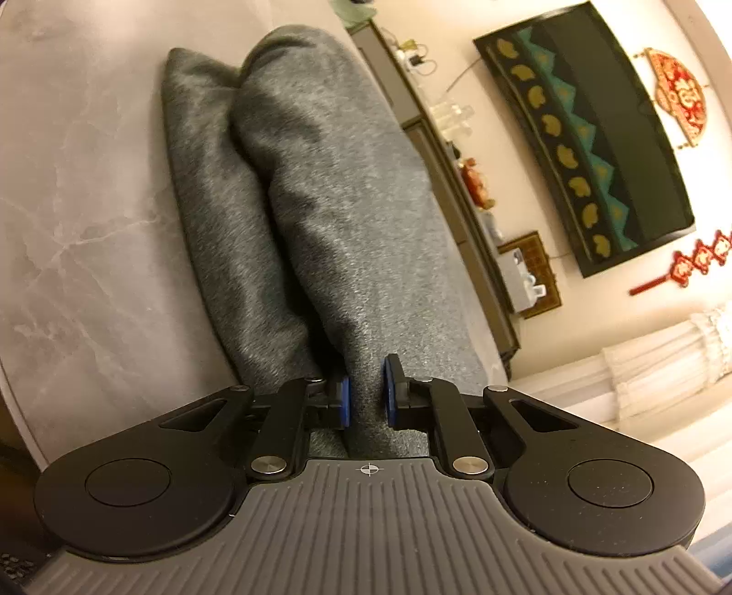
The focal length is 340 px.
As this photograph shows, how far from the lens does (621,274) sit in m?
1.56

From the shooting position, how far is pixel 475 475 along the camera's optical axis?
5.9 centimetres

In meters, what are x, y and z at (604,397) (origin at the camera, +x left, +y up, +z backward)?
(-1.176, -0.465, -1.411)

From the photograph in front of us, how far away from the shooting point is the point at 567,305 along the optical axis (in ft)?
5.76

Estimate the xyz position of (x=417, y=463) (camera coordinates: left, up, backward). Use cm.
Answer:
(-0.9, -3.3, -6.6)

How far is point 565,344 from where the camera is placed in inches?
71.77

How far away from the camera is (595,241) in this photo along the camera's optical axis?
1.55m

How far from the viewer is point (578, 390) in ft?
5.08

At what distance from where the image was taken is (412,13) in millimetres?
1531

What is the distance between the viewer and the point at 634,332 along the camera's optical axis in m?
1.62

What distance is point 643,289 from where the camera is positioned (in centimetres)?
152.3

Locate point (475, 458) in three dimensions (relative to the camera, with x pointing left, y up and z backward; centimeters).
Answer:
(-2.1, -3.2, -6.4)
